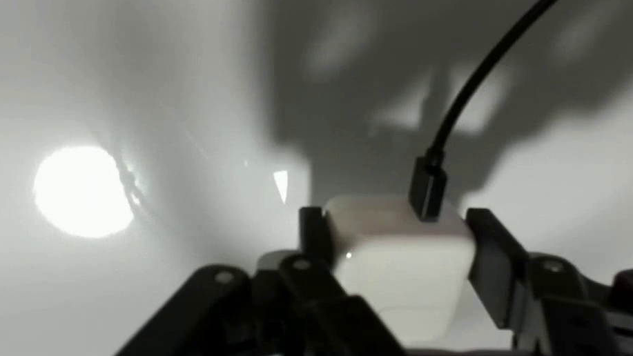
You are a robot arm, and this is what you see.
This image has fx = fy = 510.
Point (268,108) is at a depth of 0.16 m.
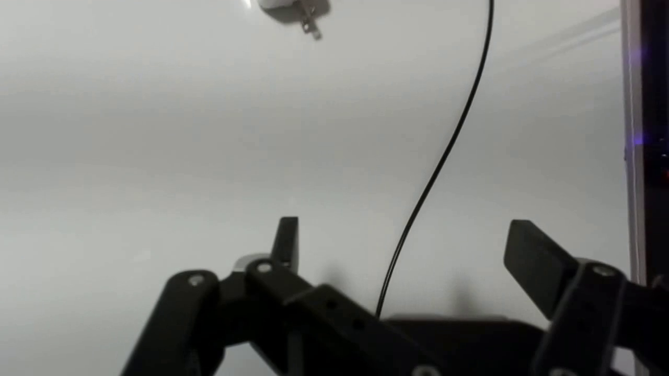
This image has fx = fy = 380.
Point (335,258) is at a depth of 0.28 m.
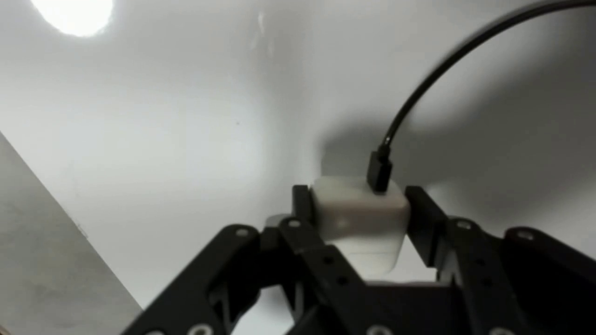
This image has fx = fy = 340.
The white adapter at (358,227) is at a depth of 0.15 m.
